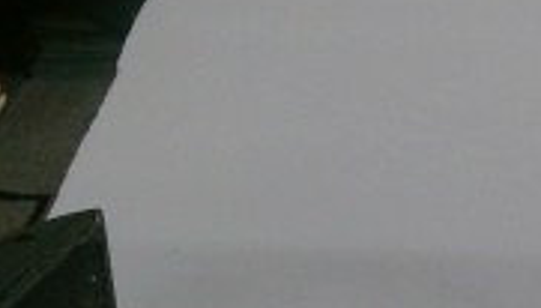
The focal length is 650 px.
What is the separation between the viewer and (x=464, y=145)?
0.196 meters

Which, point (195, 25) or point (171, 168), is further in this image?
point (195, 25)

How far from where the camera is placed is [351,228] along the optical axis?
178 mm

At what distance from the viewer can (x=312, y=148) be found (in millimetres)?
203

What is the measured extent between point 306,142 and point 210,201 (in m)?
0.036

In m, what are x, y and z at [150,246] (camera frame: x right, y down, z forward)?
(-0.032, 0.026, 0.182)

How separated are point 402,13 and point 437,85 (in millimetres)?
46

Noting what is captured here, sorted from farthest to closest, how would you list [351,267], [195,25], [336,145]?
1. [195,25]
2. [336,145]
3. [351,267]

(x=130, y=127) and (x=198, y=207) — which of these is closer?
(x=198, y=207)

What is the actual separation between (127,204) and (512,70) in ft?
0.444

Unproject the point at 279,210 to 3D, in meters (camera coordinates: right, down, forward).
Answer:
(0.003, 0.016, 0.185)

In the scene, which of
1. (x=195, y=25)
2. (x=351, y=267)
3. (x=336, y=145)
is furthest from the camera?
(x=195, y=25)

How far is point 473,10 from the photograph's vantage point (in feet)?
0.825

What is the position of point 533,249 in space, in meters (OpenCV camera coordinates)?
(0.070, 0.025, 0.164)

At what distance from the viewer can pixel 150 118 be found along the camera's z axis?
0.729ft

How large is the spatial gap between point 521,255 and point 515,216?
0.014 meters

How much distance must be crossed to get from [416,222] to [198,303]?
0.205ft

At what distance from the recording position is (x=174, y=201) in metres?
0.193

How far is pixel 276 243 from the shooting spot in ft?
0.580

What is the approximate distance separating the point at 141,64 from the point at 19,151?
118.4cm

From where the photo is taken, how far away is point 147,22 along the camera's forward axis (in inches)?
10.37

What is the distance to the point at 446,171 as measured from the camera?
0.619 feet
